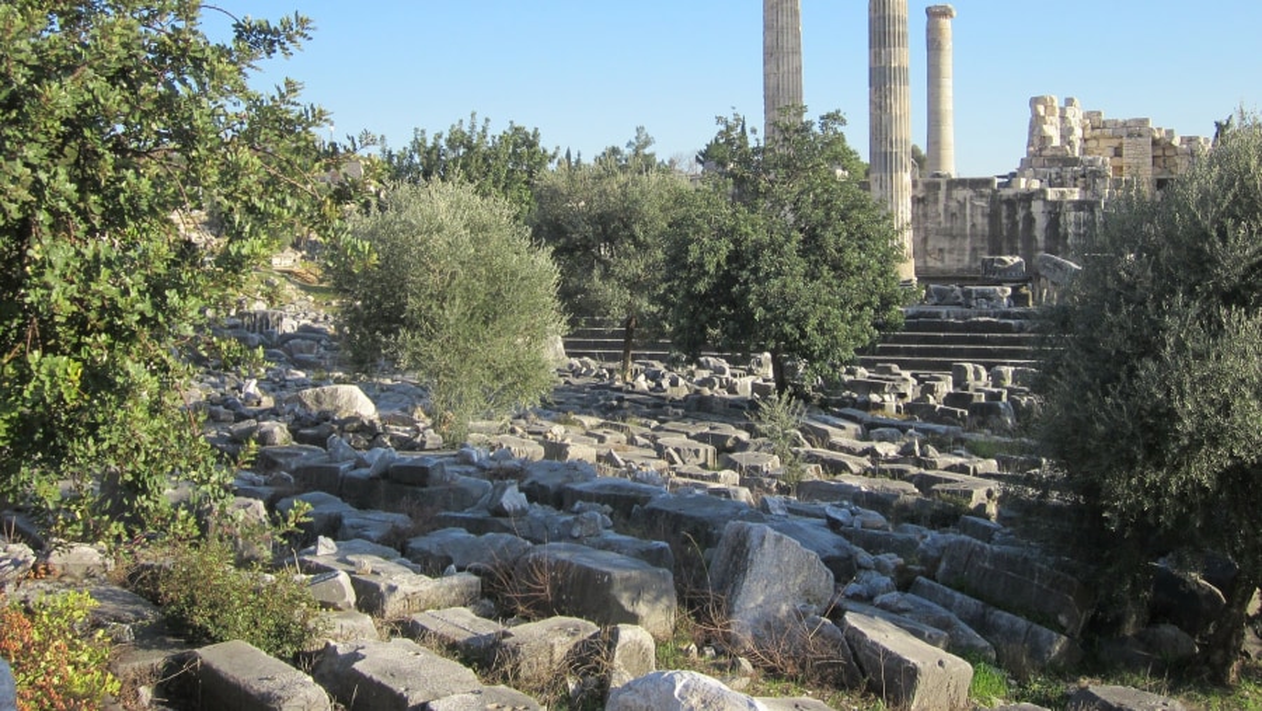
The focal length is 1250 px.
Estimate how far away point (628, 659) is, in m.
6.891
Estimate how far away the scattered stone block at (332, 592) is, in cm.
765.2
